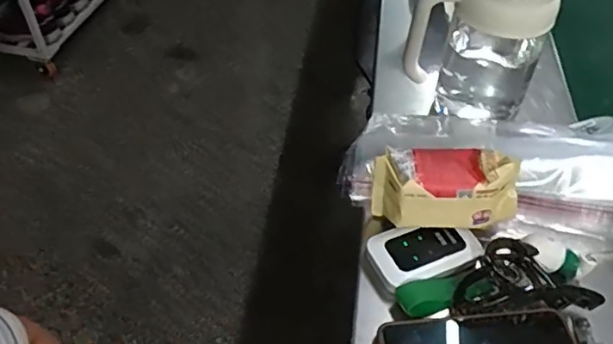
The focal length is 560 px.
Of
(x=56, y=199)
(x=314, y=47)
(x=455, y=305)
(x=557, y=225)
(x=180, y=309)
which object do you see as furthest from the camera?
(x=314, y=47)

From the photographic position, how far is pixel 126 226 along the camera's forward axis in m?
1.41

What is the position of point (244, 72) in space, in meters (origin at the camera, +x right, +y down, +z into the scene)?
(-0.212, -0.338, 1.901)

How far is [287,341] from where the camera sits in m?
1.16

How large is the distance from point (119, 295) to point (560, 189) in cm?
105.6

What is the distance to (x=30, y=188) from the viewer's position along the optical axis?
148.3cm

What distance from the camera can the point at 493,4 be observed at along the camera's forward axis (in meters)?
0.55

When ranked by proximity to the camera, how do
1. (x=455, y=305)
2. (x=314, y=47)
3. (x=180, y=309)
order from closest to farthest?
(x=455, y=305) < (x=180, y=309) < (x=314, y=47)

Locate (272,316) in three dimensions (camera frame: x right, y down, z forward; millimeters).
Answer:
(-74, 312, 1211)

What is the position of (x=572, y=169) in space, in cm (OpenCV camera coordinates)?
(24.9, -0.2, 52.4)

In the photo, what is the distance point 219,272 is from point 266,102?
64.3 cm

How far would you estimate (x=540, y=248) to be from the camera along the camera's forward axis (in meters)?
0.50

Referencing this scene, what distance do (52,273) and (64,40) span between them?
2.714 ft

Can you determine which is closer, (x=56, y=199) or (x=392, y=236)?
(x=392, y=236)

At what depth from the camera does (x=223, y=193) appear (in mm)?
1512

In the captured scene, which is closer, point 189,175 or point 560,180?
point 560,180

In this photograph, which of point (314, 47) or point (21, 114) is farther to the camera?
point (314, 47)

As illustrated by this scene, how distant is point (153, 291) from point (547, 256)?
101.0cm

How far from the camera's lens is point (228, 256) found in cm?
136.0

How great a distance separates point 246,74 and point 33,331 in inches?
63.48

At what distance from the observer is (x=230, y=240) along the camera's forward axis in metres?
1.39

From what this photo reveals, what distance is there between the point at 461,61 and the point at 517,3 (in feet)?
0.33

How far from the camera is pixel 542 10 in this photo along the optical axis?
21.41 inches
